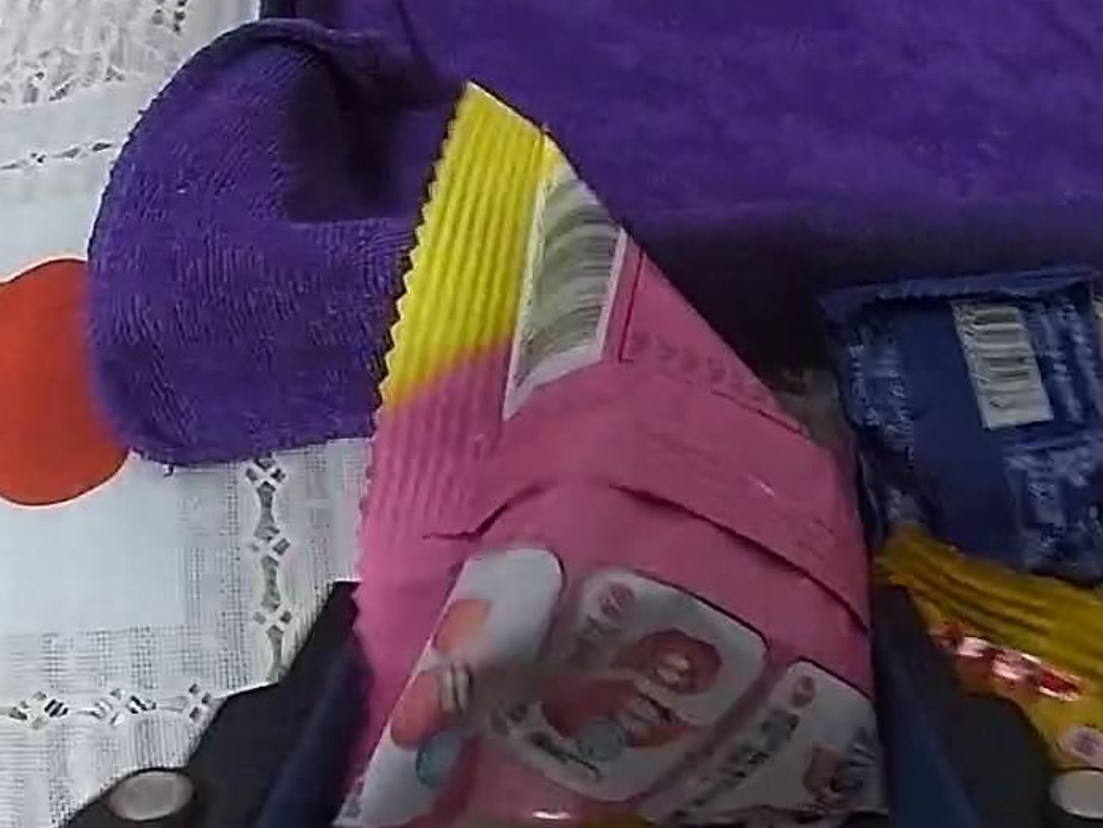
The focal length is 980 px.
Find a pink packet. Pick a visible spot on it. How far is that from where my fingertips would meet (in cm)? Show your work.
Where the fingertips would meet: at (616, 612), depth ≈ 13.1 cm
Pink packet: at (612, 568), depth ≈ 8.8 cm
Forward = object depth − fingertip depth = 8.8 − 13.1 = -4.3 cm
Right of the fingertips ≈ 0.0 cm
Down from the fingertips ≈ -1.5 cm
Total distance = √(forward² + right² + down²) = √((-4.3)² + 0.0² + (-1.5)²) = 4.6 cm
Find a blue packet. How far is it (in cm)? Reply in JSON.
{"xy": [973, 388], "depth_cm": 14.8}
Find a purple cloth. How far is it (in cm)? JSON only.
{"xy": [833, 29], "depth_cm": 24.8}
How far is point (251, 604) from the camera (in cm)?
14.3
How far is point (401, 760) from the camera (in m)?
0.084
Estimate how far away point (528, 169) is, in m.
0.122
